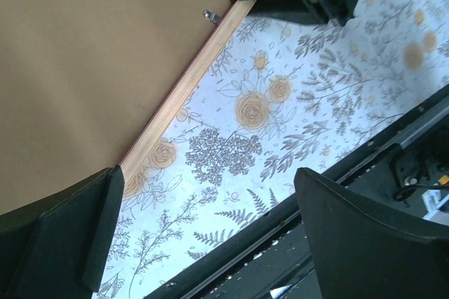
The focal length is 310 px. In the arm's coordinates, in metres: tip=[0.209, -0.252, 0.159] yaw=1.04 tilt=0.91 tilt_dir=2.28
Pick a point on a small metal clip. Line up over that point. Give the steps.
Small metal clip: pixel (212, 16)
Going straight down, the gripper lands at: (153, 150)
Gap right in the image ≈ 0.057 m
Gap up in the image ≈ 0.125 m
Image right, in the arm's axes = (cos(yaw), sin(yaw)) = (cos(1.04), sin(1.04)) = (0.506, 0.862)
Image up, in the arm's axes = (-sin(yaw), cos(yaw)) = (-0.862, 0.506)
Move = gap right × image right + gap up × image up = 0.057 × (0.506, 0.862) + 0.125 × (-0.862, 0.506) = (-0.079, 0.112) m
Target = tip + move = (0.209, -0.252) + (-0.079, 0.112) = (0.130, -0.140) m
Length of the move = √((-0.079)² + 0.112²) = 0.137 m
Lined up before moving (within 0.02 m)? 0.137 ≥ 0.02, so no
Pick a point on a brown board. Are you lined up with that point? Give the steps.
Brown board: pixel (56, 42)
Going straight down, the gripper lands at: (153, 150)
Gap right in the image ≈ -0.077 m
Gap up in the image ≈ 0.088 m
Image right, in the arm's axes = (cos(yaw), sin(yaw)) = (cos(1.04), sin(1.04)) = (0.506, 0.862)
Image up, in the arm's axes = (-sin(yaw), cos(yaw)) = (-0.862, 0.506)
Move = gap right × image right + gap up × image up = -0.077 × (0.506, 0.862) + 0.088 × (-0.862, 0.506) = (-0.115, -0.022) m
Target = tip + move = (0.209, -0.252) + (-0.115, -0.022) = (0.094, -0.274) m
Length of the move = √((-0.115)² + (-0.022)²) = 0.117 m
Lined up (within 0.02 m)? 0.117 ≥ 0.02, so no
